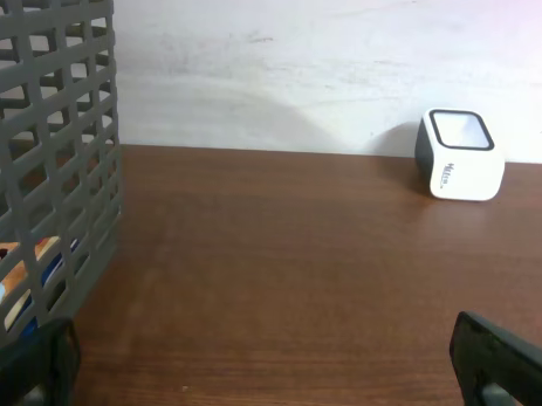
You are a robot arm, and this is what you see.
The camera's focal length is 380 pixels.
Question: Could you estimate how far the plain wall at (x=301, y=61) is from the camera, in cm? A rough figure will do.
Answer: About 56 cm

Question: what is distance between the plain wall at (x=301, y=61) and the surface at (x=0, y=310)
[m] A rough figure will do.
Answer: About 0.49 m

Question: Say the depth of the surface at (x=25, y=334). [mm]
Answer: About 226 mm

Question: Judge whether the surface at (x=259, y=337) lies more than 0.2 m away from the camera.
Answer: Yep

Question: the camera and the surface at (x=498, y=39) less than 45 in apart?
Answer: Yep

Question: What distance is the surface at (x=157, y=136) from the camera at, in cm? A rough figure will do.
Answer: About 63 cm

